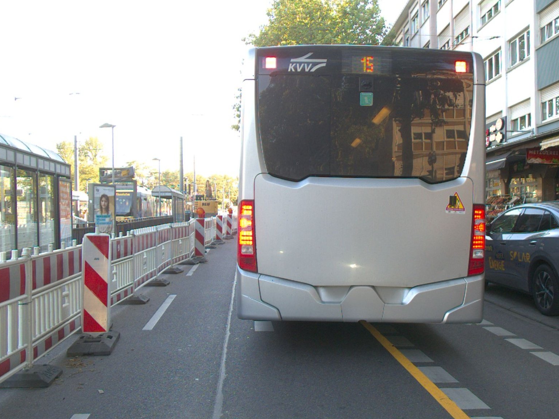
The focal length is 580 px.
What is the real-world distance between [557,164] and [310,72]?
54.9ft

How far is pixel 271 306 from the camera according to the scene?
18.7 ft

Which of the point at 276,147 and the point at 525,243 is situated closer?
the point at 276,147

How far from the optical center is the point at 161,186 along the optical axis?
45732 mm

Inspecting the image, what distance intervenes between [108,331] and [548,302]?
6016 mm

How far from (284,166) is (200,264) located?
35.5 feet

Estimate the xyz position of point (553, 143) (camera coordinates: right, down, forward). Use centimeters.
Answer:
(804, -184, 1685)

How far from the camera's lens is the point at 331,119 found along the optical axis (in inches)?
226

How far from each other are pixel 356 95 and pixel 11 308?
3.54m

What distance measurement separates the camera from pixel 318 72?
18.7 ft

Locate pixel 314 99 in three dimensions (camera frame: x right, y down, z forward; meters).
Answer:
(0.35, -1.04, 5.74)

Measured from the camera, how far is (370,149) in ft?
18.6

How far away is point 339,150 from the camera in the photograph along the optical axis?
18.6 ft

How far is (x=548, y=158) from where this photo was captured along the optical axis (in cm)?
1960

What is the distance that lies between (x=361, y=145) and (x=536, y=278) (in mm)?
4668

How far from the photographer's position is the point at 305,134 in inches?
224

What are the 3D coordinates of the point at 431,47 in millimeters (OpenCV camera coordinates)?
(1530, -1550, 5804)

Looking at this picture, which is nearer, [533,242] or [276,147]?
[276,147]

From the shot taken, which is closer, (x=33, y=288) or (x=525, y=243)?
(x=33, y=288)

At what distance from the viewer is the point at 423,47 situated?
578 centimetres

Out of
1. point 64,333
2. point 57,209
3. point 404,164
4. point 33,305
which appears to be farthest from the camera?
point 57,209

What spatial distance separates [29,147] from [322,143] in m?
10.1

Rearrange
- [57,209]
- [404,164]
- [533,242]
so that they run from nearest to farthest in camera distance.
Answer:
[404,164] < [533,242] < [57,209]
